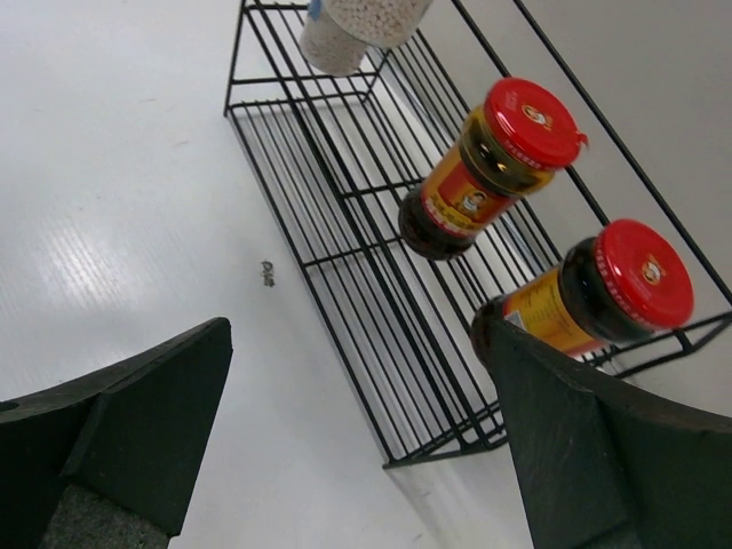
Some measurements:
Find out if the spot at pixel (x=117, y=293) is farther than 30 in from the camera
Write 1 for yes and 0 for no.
0
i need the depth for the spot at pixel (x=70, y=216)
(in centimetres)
Its depth is about 40.7 cm.
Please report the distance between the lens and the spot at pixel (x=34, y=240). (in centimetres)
The depth is 38.7 cm.
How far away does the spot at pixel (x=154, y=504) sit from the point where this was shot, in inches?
Around 3.9 in.
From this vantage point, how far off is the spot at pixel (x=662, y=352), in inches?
Approximately 21.8 in.
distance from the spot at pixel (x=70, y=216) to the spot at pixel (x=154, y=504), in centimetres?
It's about 39.8 cm.
